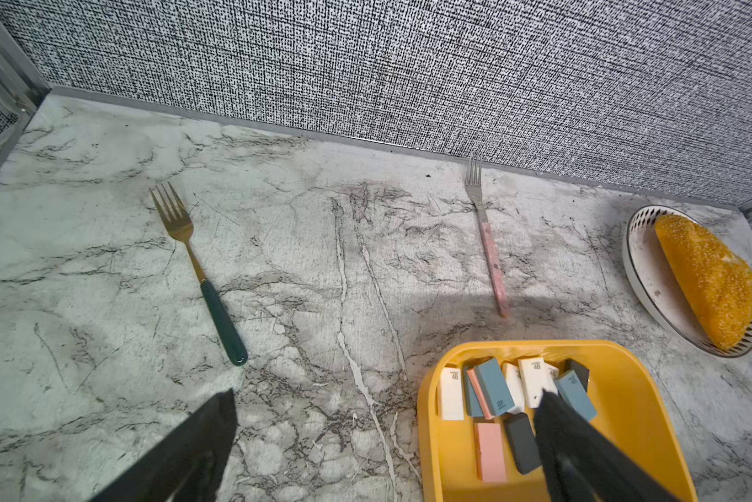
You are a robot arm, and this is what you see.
Which of these is nearer to the robot's fingertips: the pink-handled fork at [474, 171] or the dark eraser at [516, 424]? Answer: The dark eraser.
How far in front of the end effector tip, along its axis, is the green-handled fork at [172, 211] (m)? Answer: 0.231 m.
In order to align with the green-handled fork at [172, 211], should the arm translate left or right? Answer: Left.
